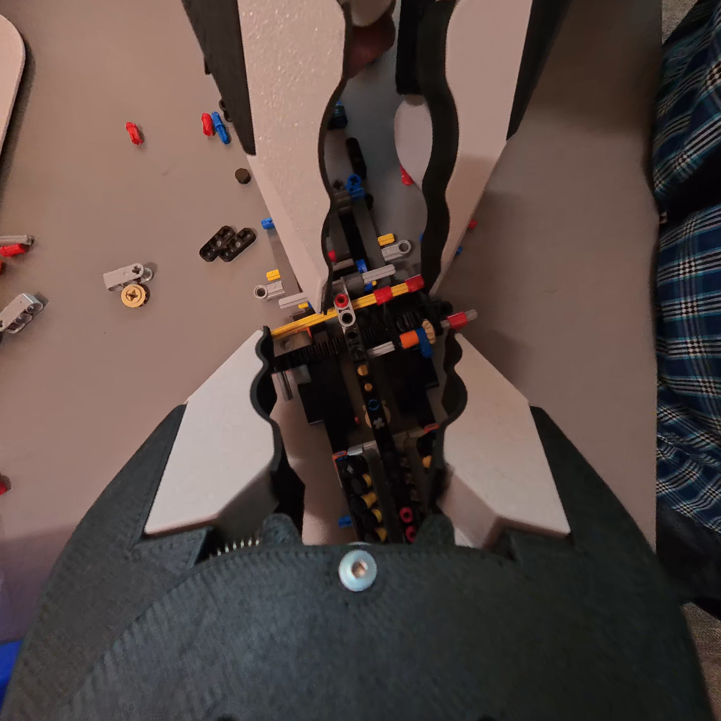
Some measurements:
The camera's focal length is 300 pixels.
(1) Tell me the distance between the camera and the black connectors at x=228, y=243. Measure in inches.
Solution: 6.6
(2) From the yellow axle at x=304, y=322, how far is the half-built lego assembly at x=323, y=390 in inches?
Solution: 1.4
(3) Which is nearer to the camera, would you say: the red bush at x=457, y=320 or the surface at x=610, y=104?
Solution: red bush at x=457, y=320
